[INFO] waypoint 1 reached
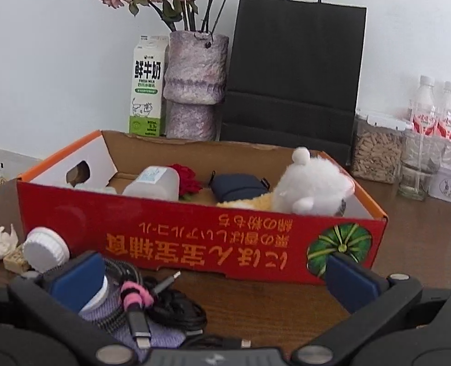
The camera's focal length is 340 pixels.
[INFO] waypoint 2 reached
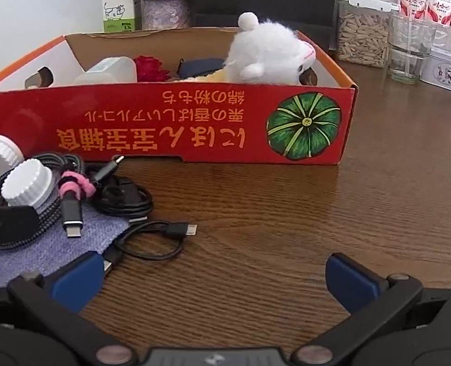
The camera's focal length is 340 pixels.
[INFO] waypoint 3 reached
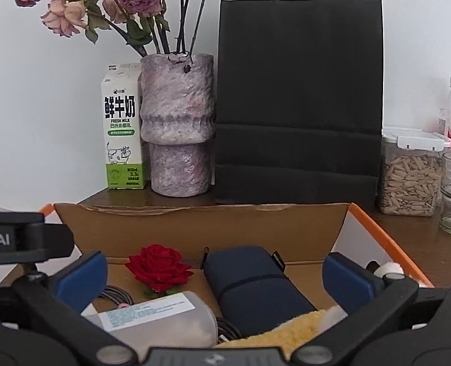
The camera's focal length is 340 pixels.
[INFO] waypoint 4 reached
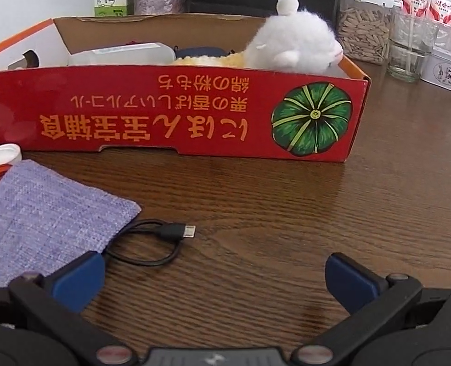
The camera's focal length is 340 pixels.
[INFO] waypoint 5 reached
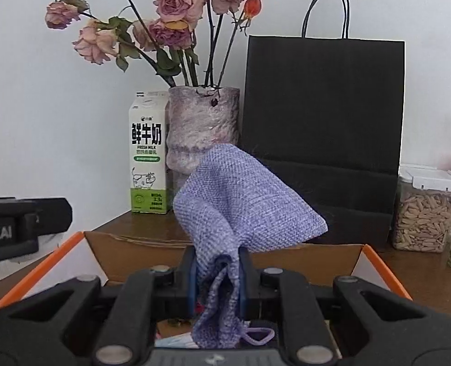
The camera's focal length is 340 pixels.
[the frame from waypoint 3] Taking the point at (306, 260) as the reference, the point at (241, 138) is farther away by 6 in.
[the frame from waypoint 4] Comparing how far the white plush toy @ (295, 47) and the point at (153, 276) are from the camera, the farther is the white plush toy @ (295, 47).
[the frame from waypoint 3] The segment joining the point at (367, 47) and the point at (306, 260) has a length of 12 in.
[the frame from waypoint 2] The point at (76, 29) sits 31 in from the camera.
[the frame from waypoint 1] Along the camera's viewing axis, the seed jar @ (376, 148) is 24 in out.
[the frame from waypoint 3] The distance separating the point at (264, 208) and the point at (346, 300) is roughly 9 in.
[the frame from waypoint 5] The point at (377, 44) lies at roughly 17 in from the camera.
